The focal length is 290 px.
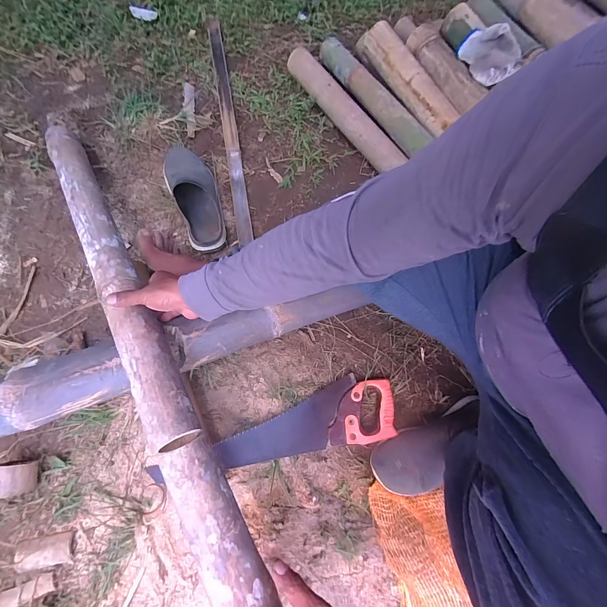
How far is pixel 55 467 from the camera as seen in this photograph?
55.2 centimetres

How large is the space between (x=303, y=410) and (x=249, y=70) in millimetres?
955

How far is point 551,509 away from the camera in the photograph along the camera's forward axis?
257 mm

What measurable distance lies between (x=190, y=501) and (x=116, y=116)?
3.071ft

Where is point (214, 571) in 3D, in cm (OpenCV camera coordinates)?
(-10.3, 30.6, 31.8)

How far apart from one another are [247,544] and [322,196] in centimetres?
71.4

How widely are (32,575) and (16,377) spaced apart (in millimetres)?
396

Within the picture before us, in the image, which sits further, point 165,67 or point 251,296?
point 165,67

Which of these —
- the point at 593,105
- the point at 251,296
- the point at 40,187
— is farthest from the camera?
the point at 40,187

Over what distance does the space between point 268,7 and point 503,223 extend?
124.6cm

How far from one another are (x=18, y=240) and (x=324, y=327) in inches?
29.16

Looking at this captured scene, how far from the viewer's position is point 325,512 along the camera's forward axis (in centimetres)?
52.6

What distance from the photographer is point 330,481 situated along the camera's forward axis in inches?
21.32

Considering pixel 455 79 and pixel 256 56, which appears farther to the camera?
pixel 256 56

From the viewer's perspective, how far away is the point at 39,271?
653mm

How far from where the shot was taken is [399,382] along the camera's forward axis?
62.0cm

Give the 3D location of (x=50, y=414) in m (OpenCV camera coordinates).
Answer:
(-0.402, 0.176, 0.434)

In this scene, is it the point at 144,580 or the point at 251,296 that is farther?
the point at 144,580

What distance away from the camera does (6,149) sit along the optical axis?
72.1 cm

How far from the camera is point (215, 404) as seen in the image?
0.586m

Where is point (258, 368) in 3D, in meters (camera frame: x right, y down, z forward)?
(-0.099, 0.138, 0.606)

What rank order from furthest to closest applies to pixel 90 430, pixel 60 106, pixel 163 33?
pixel 163 33
pixel 60 106
pixel 90 430

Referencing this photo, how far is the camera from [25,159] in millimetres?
715
